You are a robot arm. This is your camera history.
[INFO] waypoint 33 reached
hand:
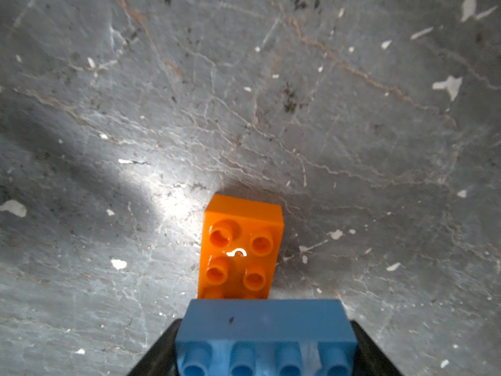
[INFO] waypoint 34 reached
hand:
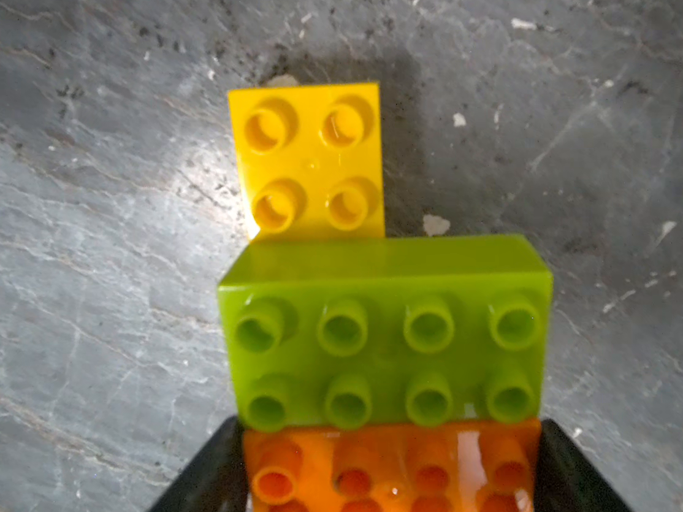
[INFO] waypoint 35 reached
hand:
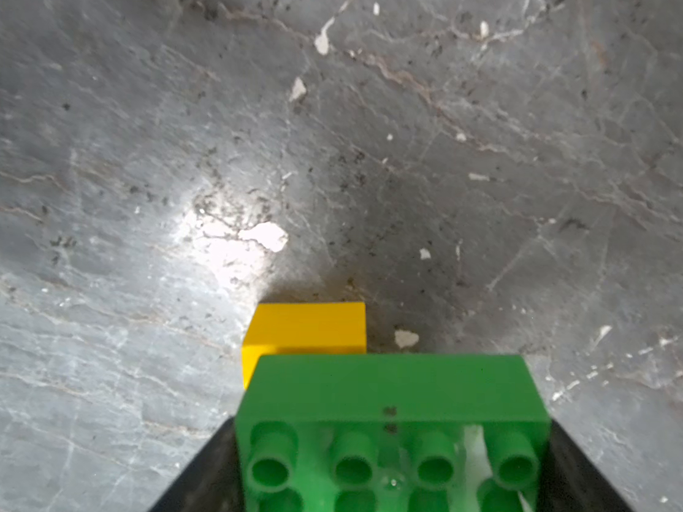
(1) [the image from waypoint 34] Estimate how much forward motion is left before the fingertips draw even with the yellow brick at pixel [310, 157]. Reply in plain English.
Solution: Looks like 2.1 cm.
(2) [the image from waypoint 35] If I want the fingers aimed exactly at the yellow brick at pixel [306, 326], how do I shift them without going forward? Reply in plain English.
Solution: Roughly 2.6 cm left and 0.7 cm up.
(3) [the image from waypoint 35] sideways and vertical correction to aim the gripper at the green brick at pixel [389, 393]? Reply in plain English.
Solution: 0.2 cm left and 0.8 cm up in the gripper frame.
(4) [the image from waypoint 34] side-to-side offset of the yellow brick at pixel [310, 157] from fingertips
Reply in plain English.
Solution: Close to 1.9 cm left.
